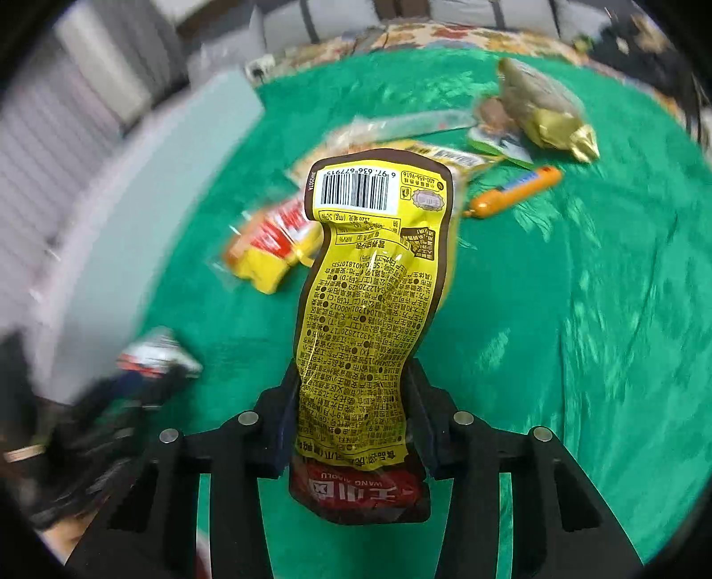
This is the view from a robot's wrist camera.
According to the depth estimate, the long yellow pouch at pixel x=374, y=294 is 9 centimeters from the camera.
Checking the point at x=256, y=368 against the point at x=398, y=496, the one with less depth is the point at x=398, y=496.
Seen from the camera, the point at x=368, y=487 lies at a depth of 8 centimeters.
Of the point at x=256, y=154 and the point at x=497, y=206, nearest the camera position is the point at x=497, y=206.
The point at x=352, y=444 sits 9 centimeters from the camera.
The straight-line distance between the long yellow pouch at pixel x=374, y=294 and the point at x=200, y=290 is 19 centimeters.
